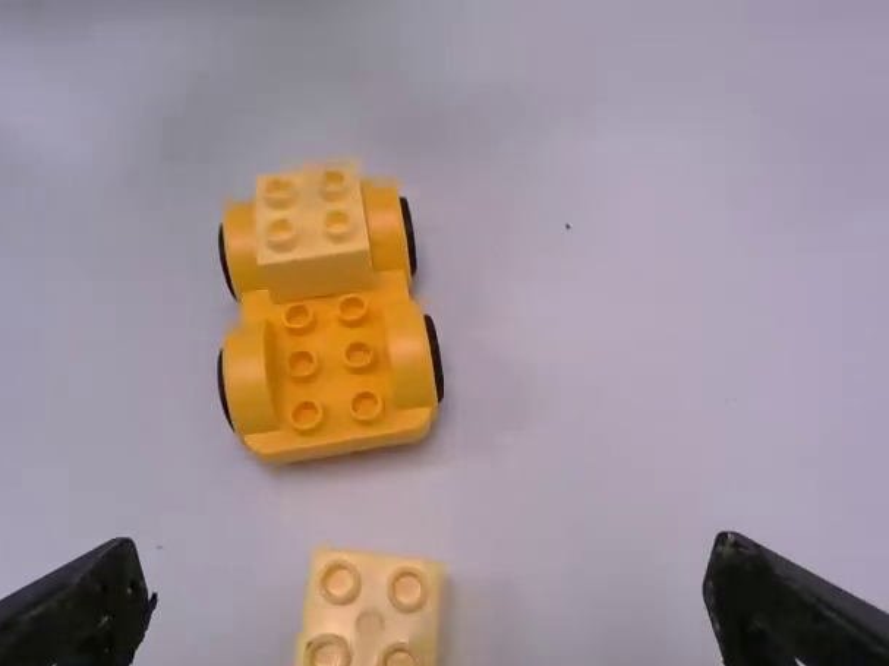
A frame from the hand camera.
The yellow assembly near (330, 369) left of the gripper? Yes
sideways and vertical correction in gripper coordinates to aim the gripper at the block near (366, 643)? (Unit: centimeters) 1.3 centimeters left / 4.0 centimeters down
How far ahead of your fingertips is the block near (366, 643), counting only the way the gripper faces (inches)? 0.7 inches
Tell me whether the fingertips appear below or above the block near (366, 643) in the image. Above
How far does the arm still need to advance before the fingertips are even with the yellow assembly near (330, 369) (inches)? 2.9 inches
